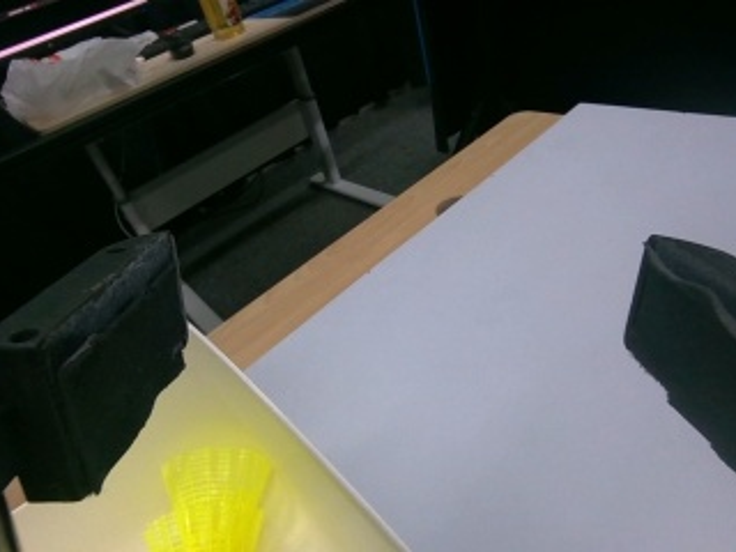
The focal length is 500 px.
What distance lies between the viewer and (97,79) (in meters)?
1.058

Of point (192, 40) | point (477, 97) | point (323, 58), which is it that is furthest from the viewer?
point (323, 58)

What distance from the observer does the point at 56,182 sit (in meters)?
1.409

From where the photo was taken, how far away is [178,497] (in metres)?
0.284

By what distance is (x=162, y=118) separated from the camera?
5.711 ft

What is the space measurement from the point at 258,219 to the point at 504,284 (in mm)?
1744

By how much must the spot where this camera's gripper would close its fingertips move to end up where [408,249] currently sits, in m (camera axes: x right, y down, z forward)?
(0.030, -0.029, 0.395)

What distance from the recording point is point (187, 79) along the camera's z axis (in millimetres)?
1053

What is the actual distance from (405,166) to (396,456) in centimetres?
181.1

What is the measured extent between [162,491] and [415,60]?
2663mm

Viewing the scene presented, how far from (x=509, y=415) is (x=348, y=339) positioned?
5.95 inches

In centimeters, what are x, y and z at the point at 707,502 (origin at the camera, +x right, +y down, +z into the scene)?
(18.0, 12.1, 26.2)

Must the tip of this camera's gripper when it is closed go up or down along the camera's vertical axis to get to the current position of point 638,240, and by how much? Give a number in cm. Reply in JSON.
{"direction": "up", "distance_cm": 3.3}

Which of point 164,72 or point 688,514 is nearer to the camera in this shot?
point 688,514

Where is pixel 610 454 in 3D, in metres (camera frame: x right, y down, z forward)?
(0.144, 0.106, 0.295)

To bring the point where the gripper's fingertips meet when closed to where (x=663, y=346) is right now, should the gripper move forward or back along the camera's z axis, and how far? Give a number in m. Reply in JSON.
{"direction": "back", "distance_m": 0.028}

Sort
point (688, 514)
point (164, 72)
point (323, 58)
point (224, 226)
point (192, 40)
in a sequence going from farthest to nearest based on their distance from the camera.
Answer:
1. point (323, 58)
2. point (224, 226)
3. point (192, 40)
4. point (164, 72)
5. point (688, 514)

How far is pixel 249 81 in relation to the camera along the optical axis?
186.7 cm

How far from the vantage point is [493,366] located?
0.366 metres

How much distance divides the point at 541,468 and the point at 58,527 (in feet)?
0.914

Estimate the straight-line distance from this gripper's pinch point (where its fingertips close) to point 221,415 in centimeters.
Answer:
23.0

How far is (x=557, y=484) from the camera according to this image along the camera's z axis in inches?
11.37

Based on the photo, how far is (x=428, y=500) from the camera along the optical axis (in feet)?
0.985

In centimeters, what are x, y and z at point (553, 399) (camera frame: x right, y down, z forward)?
(12.4, 8.2, 33.3)

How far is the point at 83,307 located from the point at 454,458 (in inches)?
11.35

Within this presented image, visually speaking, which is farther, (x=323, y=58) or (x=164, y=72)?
(x=323, y=58)

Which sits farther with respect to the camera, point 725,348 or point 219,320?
point 219,320
